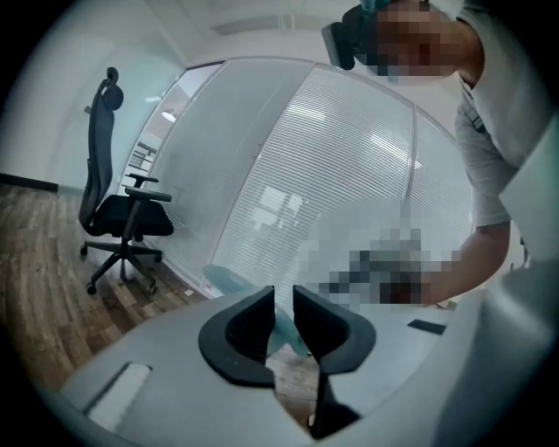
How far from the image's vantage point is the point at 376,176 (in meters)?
0.802

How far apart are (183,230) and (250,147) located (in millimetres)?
855

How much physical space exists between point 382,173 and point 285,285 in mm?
1060

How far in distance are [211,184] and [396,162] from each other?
145.5cm

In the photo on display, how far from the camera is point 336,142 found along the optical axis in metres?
0.836

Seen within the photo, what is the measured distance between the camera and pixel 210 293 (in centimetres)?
88.8

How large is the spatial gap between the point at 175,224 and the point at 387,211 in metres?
1.676

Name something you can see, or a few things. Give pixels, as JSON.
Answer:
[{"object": "office chair", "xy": [122, 214]}]

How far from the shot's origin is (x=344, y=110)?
2.733ft

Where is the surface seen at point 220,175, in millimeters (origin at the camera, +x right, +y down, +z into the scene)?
(-468, -369, 918)

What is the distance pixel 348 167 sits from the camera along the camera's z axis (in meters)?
0.824

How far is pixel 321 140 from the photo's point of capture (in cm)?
84.6

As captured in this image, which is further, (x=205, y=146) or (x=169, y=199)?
(x=205, y=146)

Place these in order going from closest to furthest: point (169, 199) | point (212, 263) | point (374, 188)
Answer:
point (169, 199) < point (374, 188) < point (212, 263)

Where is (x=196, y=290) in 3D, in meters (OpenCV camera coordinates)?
(-0.680, 0.535, 0.882)

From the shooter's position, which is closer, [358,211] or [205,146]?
[358,211]

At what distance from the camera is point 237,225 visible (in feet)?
2.903

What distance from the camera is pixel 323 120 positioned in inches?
33.41
